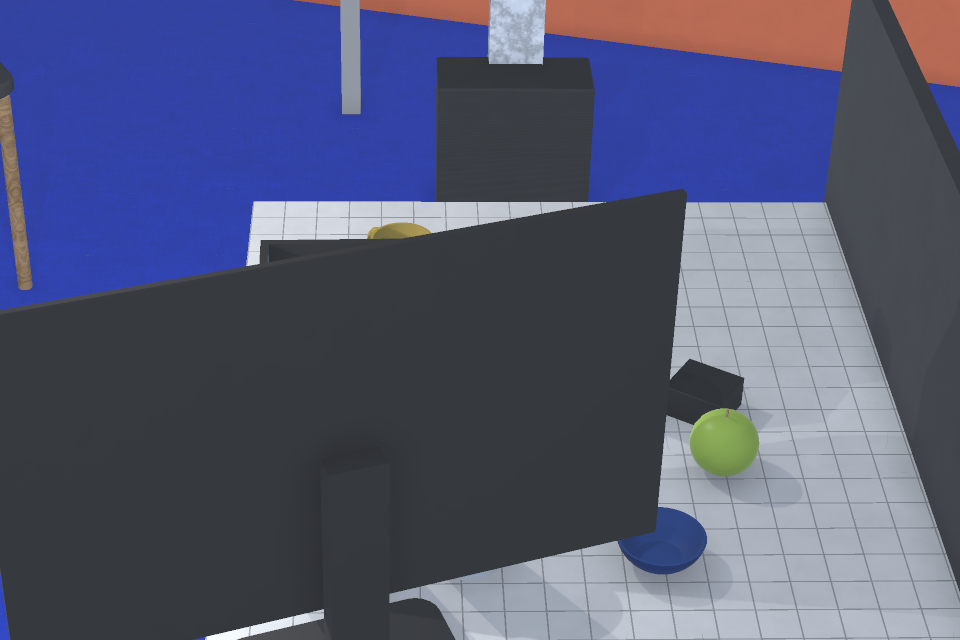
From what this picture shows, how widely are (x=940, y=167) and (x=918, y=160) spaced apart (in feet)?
0.296

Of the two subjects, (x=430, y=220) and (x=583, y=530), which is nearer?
(x=583, y=530)

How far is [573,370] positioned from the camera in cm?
181.4

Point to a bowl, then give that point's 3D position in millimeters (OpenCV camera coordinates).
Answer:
(667,544), at (194, 232, 2103)

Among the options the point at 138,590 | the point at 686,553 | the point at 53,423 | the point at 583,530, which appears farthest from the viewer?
the point at 686,553

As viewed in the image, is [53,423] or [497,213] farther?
[497,213]

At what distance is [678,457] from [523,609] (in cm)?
30.5

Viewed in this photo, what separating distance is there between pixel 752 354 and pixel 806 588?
41.1cm

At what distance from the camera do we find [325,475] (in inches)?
69.02

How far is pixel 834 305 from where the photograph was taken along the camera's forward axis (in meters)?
2.489

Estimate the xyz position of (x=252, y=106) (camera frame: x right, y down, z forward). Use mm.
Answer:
(-527, -494, 4709)

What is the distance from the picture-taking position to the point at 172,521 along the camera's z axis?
1.743 m

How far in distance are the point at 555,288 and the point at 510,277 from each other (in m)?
0.047

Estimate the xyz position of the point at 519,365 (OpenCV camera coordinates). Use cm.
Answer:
(3.5, 4.0, 178.8)

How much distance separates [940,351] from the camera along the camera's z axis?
2130 millimetres

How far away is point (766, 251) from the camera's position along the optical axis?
8.491 feet

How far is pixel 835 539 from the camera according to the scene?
2122mm

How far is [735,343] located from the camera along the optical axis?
7.926 feet
